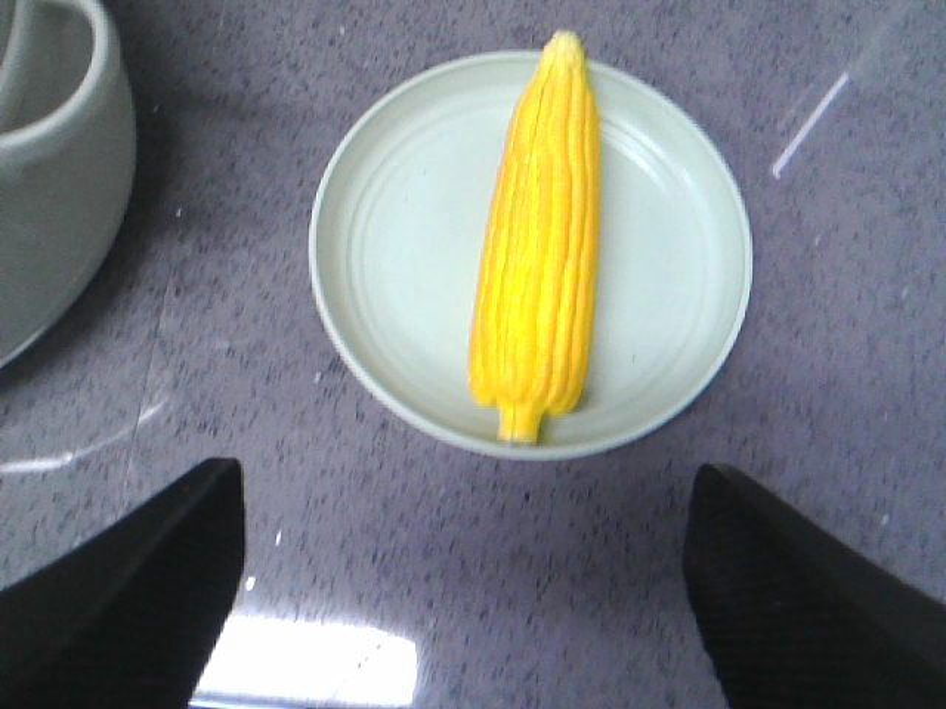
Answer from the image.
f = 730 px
Q1. If the end effector should aim straight at the cream plate, what in-plane move is needed?
a. left 2.9 cm; up 0.8 cm b. right 2.9 cm; up 0.8 cm
A1. a.

Q2. How far does the hand have to reach forward to get level with the cream plate?
a. 42.9 cm b. 14.7 cm c. 25.1 cm
A2. c.

